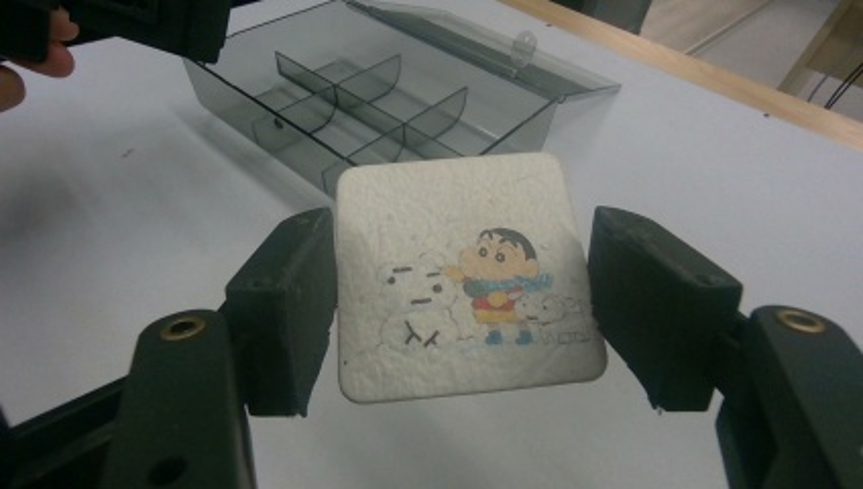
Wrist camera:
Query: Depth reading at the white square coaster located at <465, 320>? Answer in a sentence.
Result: It's about 85 millimeters away.
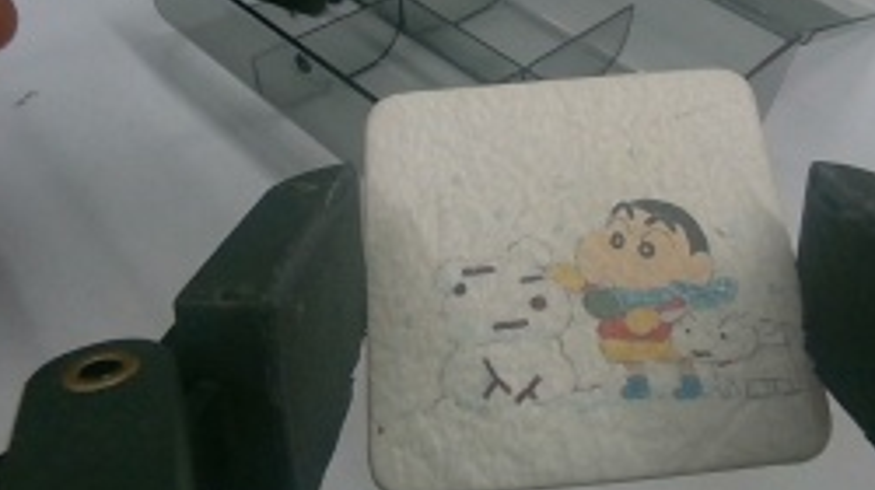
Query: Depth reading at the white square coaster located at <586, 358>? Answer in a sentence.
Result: It's about 85 millimeters away.
